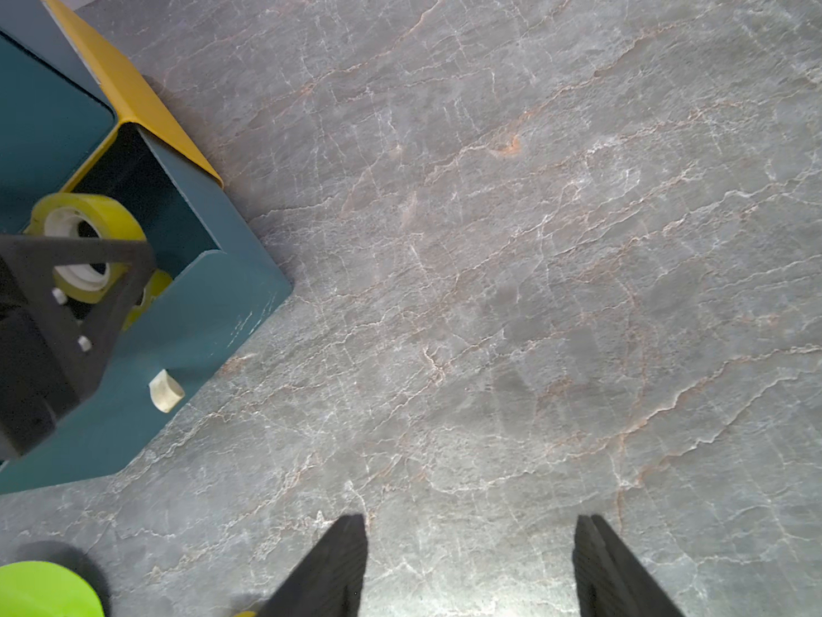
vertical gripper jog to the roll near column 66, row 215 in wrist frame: 0.054 metres up
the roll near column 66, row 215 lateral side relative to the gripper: left
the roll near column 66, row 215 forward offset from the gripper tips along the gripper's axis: 0.106 metres
